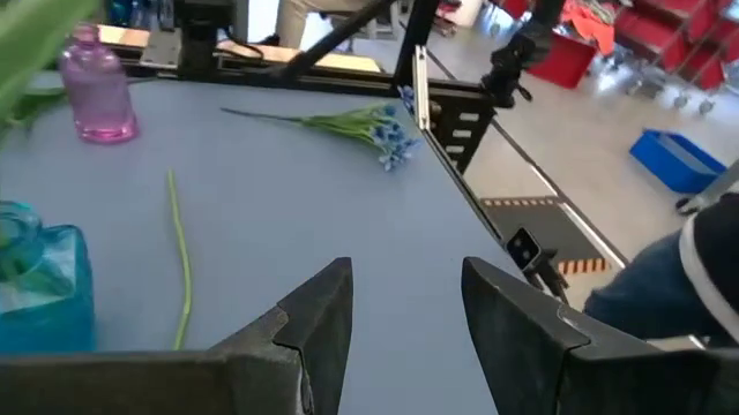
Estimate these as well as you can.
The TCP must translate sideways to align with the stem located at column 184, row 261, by 8 inches left.
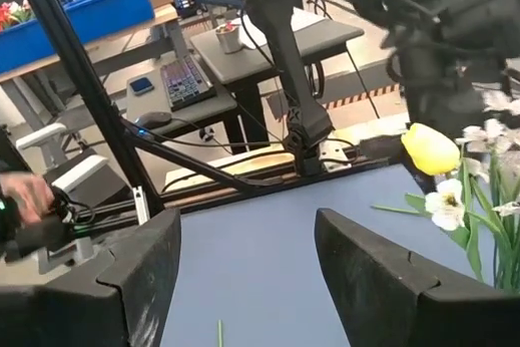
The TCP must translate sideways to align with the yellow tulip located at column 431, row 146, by 6 inches right.
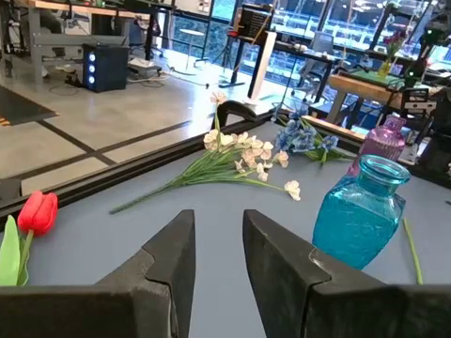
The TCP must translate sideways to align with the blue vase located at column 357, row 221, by 6 inches right.
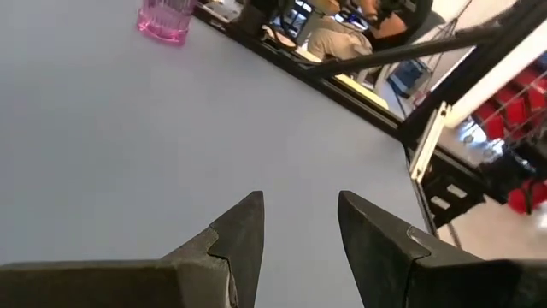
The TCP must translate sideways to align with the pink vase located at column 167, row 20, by 6 inches left.
